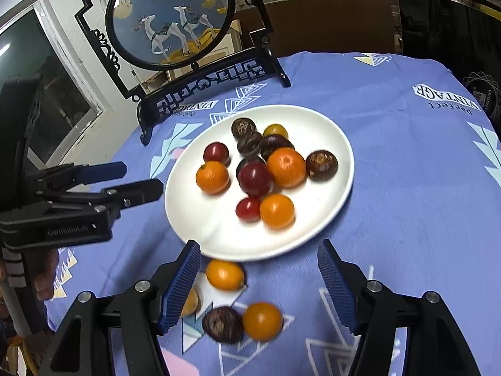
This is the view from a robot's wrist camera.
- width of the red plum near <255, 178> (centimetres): 3.6
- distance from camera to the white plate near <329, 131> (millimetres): 280
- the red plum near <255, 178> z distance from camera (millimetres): 225
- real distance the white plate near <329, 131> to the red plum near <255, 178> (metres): 0.132
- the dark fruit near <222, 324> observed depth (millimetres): 176
